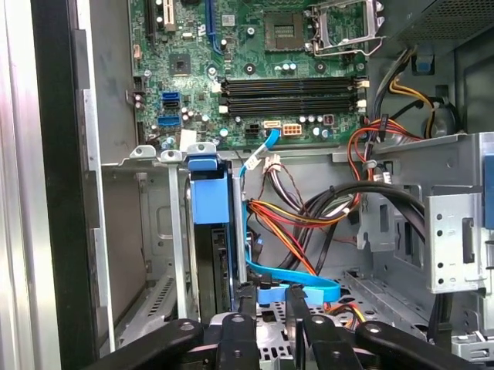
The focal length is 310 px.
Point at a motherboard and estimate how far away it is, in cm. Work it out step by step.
Pixel: (227, 69)
Opposite edges: (133, 75), (365, 75)
Size in pixels = 365 - 133 = 232 px
Real size ≈ 24.3 cm
Distance = focal length · real size / size in pixels = 310 · 24.3 / 232 = 32.5 cm
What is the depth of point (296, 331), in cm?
11.9
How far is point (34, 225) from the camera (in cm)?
32.5
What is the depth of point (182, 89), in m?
0.314
